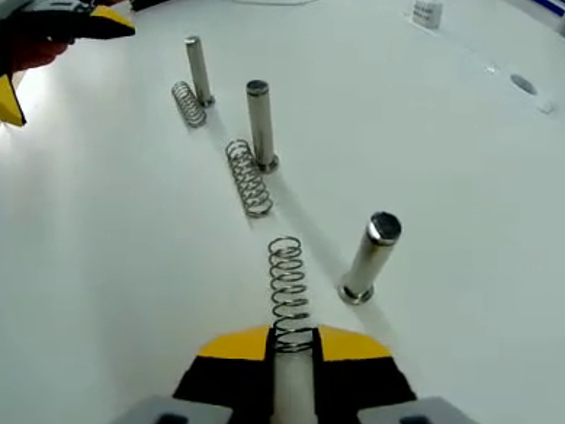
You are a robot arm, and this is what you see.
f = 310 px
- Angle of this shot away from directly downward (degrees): 35
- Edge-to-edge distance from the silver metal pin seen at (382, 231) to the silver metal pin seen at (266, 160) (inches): 3
